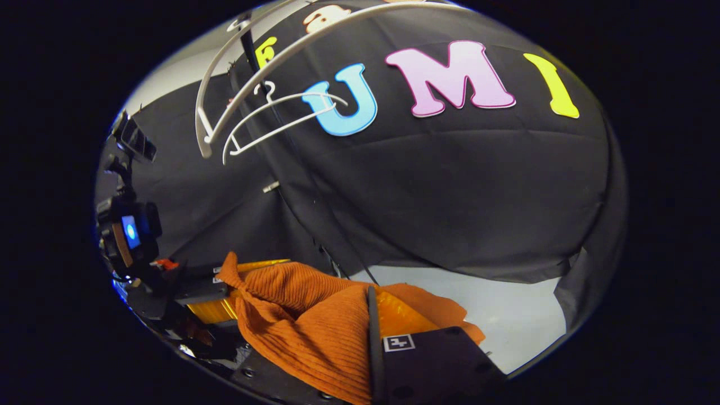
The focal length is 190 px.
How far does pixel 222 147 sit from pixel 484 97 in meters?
1.235

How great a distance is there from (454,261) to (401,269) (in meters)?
0.402

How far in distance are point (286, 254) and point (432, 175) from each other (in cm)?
108.6

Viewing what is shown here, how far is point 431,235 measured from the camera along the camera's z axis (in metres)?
0.819

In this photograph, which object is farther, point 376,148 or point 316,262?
point 316,262

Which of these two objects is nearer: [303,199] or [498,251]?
[498,251]

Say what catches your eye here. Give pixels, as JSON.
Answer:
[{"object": "yellow hamper", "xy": [211, 309]}]

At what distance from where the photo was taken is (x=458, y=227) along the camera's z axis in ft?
2.327

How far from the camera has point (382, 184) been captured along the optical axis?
0.759 m

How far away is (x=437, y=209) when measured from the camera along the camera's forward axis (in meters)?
0.706

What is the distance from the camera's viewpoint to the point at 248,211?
95.1 cm

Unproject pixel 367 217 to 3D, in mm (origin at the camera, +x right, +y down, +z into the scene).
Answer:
(29, 62, 951)

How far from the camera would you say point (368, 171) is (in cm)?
75.0

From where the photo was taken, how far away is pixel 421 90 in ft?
1.399

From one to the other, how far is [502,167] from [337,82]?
2.223 ft

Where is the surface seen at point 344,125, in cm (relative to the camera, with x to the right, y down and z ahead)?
(-6.7, -36.7, 64.3)

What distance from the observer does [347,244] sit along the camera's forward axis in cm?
126.6

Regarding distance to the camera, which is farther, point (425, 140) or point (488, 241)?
point (488, 241)
